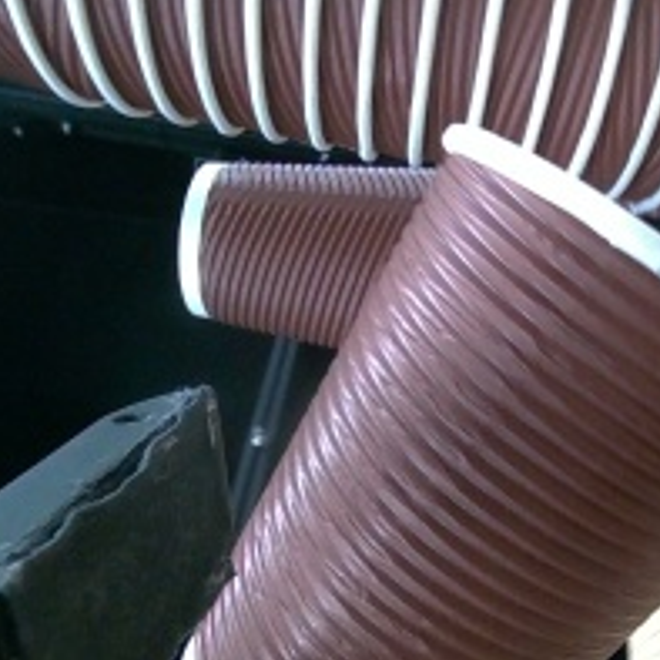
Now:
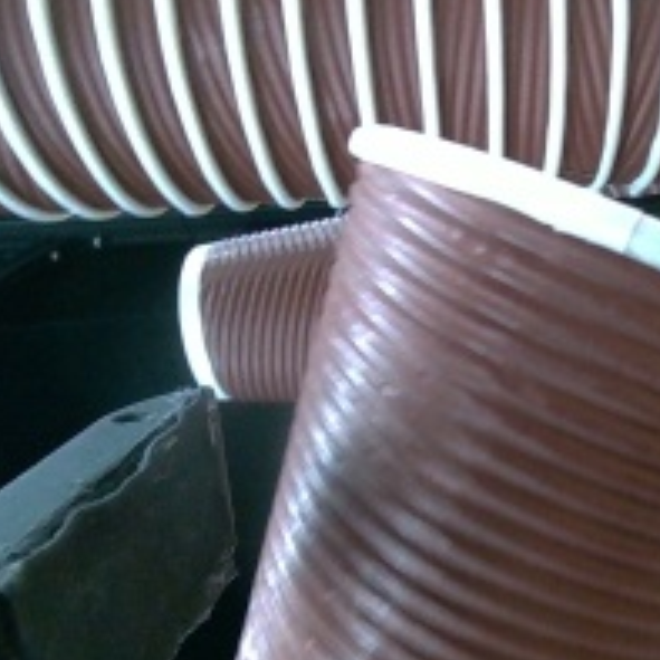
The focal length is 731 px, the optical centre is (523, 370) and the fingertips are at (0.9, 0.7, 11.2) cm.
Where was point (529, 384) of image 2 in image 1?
[560, 352]
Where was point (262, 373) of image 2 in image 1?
[251, 301]
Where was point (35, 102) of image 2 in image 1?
out of view
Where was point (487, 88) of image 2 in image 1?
[536, 86]
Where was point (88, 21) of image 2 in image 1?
out of view
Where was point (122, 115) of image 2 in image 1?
[189, 27]
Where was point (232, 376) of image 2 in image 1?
[219, 298]
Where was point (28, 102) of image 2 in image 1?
out of view
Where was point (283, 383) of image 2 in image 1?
[266, 314]
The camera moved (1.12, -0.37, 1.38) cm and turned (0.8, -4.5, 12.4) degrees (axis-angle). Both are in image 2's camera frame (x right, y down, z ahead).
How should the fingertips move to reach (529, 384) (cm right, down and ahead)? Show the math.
Match in image 1: (560, 352)
Lens distortion: small
With the camera's turn undone = (560, 352) rotated by (-0.8, 4.5, -12.4) degrees = (614, 348)
Disparity in x = 614 − 529 = 85 px
Pixels from centre = 614 − 523 = 91 px
Depth = (focal length × move right − pixels from centre × move ahead) ÷ disparity = (731 × 1.12 − 91 × 1.38) ÷ 85 = (818.72 − 125.58) ÷ 85 = 693.14 ÷ 85 = 8.2 cm
Right of the camera = (x − centre x) × depth ÷ focal length = (529 − 523) × 8.2 ÷ 731 = 0.1 cm
Down from the camera = (y − centre y) × depth ÷ focal length = (384 − 370) × 8.2 ÷ 731 = 0.2 cm
Offset = (right, down, depth) − fingertips = (0.1, 0.2, 8.2) − (0.9, 0.7, 11.2) = (-0.8, -0.5, -3.0) cm
Would closing now pinch that exact spot? maybe
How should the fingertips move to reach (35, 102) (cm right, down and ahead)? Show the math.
Match in image 1: out of view, so can't triangulate
Depth ≈ 16.9 cm
Right of the camera ≈ -11.4 cm
Down from the camera ≈ -6.3 cm
Offset = (right, down, depth) − fingertips = (-11.4, -6.3, 16.9) − (0.9, 0.7, 11.2) = (-12.3, -7.0, 5.7) cm
Would closing now pinch that exact spot? no
